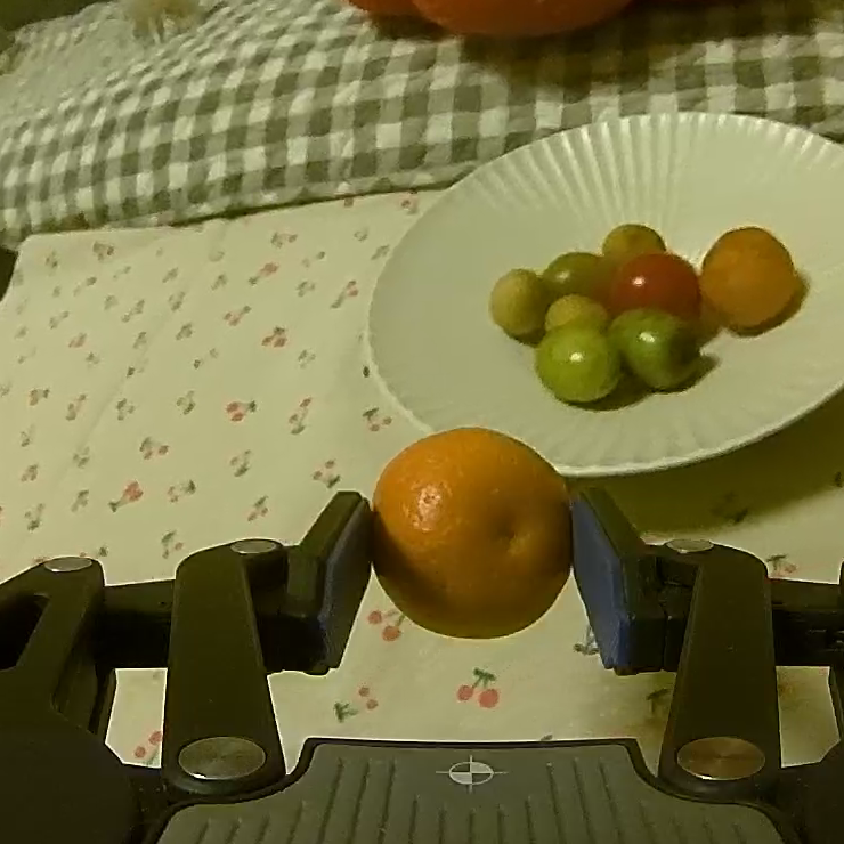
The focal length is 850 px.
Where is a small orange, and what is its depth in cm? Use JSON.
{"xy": [469, 512], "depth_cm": 12.9}
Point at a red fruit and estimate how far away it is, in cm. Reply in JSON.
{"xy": [652, 281], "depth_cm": 31.9}
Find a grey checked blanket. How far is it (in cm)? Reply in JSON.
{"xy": [285, 100], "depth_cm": 51.0}
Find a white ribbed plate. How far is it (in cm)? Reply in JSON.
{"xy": [697, 178], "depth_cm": 37.4}
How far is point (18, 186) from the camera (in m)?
0.589
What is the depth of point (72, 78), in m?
0.788
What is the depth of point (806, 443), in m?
0.276
